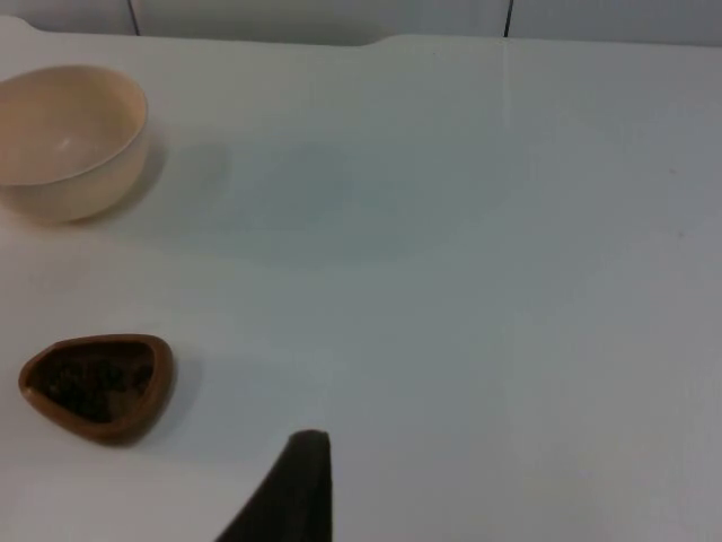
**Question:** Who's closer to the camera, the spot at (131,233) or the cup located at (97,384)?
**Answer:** The cup located at (97,384)

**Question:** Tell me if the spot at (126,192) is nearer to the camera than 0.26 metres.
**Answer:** No

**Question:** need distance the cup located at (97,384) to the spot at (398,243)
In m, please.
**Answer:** 0.238 metres

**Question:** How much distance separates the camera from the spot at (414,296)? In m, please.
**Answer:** 0.498 metres

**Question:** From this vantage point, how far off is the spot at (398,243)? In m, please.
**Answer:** 0.533 metres

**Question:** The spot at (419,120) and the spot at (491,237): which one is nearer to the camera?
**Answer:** The spot at (491,237)

